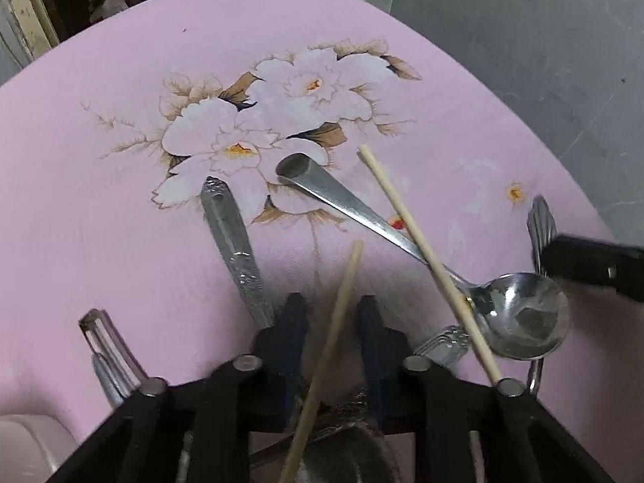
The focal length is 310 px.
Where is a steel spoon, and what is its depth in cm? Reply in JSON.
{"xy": [524, 319], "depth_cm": 12.0}
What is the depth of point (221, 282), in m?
0.128
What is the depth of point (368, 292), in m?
0.127
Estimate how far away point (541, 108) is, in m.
0.534
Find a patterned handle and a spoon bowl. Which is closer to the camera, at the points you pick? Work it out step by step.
Patterned handle: pixel (235, 248), depth ≈ 13.4 cm
Spoon bowl: pixel (351, 472), depth ≈ 9.2 cm
Comparison: 9.2 < 13.4
Closer: spoon bowl
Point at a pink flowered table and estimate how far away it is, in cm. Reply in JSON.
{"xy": [82, 203], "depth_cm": 14.2}
